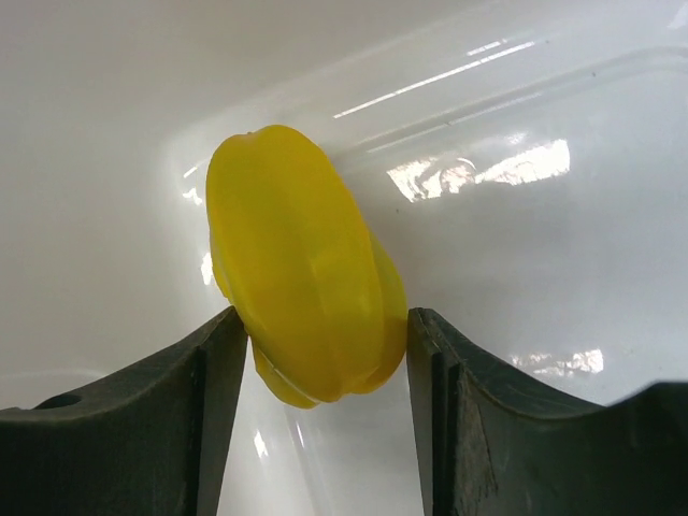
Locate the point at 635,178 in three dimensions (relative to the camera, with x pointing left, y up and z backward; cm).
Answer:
(-10.5, 2.8, -16.5)

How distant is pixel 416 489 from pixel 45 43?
0.206 m

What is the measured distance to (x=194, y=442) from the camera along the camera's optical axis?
9.4 centimetres

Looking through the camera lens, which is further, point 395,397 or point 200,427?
point 395,397

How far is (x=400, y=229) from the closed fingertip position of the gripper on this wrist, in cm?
5.8

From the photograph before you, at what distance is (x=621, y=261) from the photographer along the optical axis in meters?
0.169

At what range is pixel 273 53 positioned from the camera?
176mm

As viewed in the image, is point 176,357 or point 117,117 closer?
point 176,357

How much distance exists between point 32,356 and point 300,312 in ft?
0.305

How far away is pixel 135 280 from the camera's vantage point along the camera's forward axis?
0.192 m

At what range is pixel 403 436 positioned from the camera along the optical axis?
0.199m

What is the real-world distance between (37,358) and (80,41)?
97 mm

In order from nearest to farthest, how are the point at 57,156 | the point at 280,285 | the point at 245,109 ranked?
the point at 280,285 → the point at 57,156 → the point at 245,109

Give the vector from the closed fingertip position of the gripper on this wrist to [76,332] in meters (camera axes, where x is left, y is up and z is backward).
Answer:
(0.088, -0.007, -0.014)

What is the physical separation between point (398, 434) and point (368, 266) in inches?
4.17

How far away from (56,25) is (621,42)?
0.177 metres

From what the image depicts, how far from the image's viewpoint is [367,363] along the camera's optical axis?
12.6 centimetres

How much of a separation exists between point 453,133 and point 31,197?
0.494 feet

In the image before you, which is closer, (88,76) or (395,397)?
(88,76)

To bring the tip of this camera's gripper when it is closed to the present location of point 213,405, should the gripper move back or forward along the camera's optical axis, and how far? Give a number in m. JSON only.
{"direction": "back", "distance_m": 0.042}

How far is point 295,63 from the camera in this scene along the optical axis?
0.596ft

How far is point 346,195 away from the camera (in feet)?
0.441

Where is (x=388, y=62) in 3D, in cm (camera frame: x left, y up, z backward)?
(-1.8, 7.6, -18.1)

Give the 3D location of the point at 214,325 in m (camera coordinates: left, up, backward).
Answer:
(0.034, -0.018, -0.124)

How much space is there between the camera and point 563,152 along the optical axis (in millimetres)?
171

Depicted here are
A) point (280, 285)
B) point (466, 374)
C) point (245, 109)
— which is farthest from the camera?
point (245, 109)

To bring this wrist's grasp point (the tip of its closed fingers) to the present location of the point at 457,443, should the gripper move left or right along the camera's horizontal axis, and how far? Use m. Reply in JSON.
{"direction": "right", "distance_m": 0.027}
